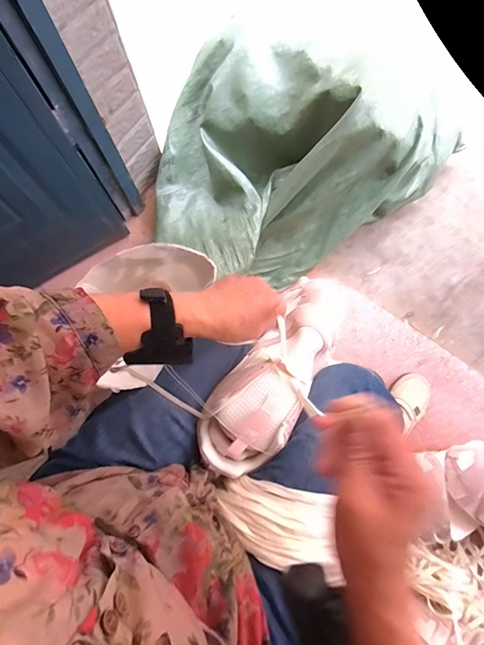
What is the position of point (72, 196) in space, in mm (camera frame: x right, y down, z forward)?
(-365, -272, 801)

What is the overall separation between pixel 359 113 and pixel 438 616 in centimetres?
99.7

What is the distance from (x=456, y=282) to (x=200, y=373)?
0.851m

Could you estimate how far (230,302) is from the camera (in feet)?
1.156

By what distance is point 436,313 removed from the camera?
0.970 m

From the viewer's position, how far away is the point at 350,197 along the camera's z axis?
89.7cm

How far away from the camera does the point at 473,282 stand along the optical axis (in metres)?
1.004

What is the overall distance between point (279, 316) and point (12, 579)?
12.16 inches

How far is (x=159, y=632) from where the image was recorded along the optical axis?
0.208 meters

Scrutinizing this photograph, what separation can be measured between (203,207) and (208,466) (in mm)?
729

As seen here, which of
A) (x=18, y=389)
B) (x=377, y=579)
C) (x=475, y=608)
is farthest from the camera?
(x=475, y=608)

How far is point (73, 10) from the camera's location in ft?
2.116

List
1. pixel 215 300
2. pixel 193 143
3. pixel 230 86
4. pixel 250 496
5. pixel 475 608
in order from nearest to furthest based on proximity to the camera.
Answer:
pixel 215 300 → pixel 250 496 → pixel 475 608 → pixel 230 86 → pixel 193 143

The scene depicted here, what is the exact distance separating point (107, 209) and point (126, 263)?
0.511 metres

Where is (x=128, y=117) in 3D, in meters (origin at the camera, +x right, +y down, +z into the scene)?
(-0.267, -0.485, 0.879)

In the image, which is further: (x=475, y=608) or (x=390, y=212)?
(x=390, y=212)

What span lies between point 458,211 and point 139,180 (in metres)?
0.931

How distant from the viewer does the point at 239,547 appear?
1.213ft

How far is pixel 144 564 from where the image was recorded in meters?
0.257

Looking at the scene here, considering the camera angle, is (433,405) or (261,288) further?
(433,405)

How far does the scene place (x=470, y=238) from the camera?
104.5cm

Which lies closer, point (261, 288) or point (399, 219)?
point (261, 288)

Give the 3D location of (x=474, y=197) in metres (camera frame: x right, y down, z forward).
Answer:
(0.696, -0.374, 1.114)
